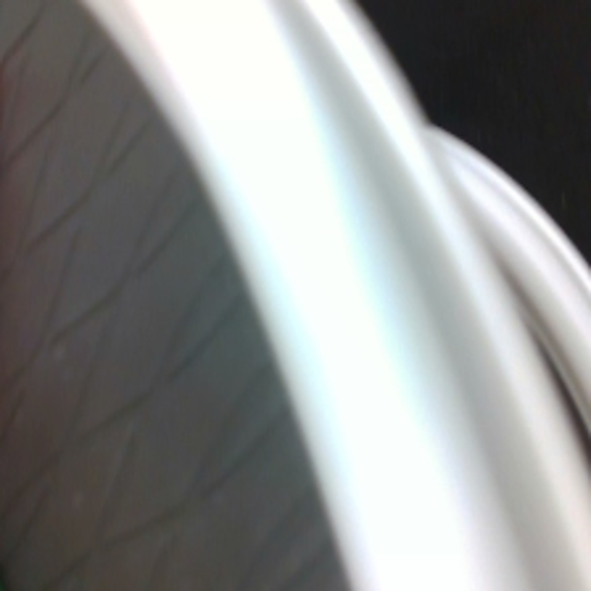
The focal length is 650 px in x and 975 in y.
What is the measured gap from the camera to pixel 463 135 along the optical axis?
0.788ft

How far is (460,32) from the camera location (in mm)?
242

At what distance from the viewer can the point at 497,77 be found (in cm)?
23.4

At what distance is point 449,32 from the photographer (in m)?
0.244

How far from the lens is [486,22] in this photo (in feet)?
0.778

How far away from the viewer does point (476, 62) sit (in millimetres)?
239

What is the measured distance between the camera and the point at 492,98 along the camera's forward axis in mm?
235
